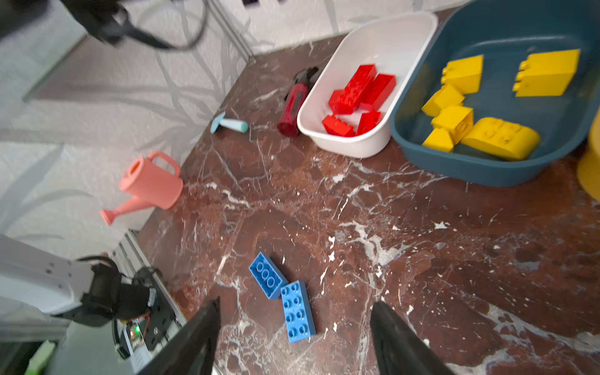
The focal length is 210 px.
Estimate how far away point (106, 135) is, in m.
0.600
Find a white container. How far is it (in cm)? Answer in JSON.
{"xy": [390, 43], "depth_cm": 39.6}
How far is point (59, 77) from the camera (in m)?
0.511
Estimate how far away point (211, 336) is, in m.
0.083
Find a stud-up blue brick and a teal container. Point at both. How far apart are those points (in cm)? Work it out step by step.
Stud-up blue brick: pixel (294, 297), depth ≈ 28.6 cm
Teal container: pixel (503, 30), depth ≈ 30.0 cm
Difference across the image ≈ 45.7 cm
Depth difference = 30.0 − 28.6 = 1.4 cm
Total distance = √(difference across the image² + depth difference²) = √(45.7² + 1.4²) = 45.7 cm
